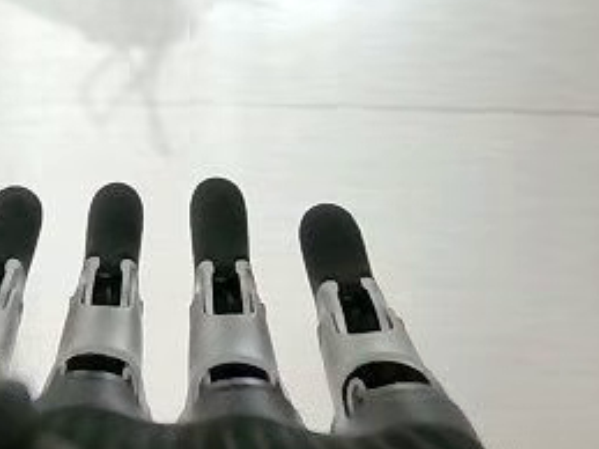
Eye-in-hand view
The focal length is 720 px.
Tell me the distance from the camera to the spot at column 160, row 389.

30.9 inches

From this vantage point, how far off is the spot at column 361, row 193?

27.7 inches

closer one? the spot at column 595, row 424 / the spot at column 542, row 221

the spot at column 542, row 221

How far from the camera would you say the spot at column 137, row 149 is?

24.9 inches

